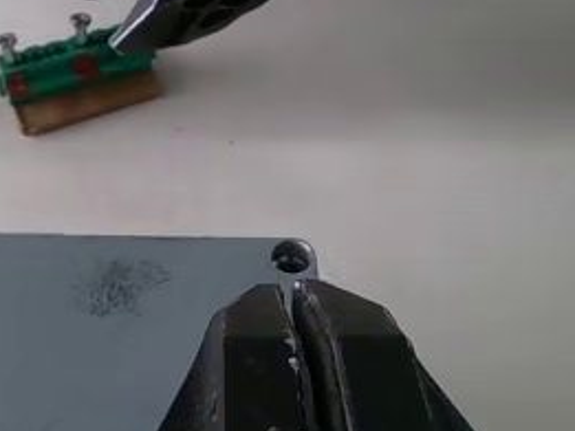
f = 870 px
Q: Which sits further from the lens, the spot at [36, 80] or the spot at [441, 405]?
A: spot at [36, 80]
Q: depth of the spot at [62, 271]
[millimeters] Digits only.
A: 160
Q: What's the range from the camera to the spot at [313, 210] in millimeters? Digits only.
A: 247
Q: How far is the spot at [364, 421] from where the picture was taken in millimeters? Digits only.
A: 69
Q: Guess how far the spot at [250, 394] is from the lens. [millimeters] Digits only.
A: 70
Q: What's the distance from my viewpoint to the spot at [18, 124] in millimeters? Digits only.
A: 257
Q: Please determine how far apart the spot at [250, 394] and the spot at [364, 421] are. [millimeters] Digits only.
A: 9
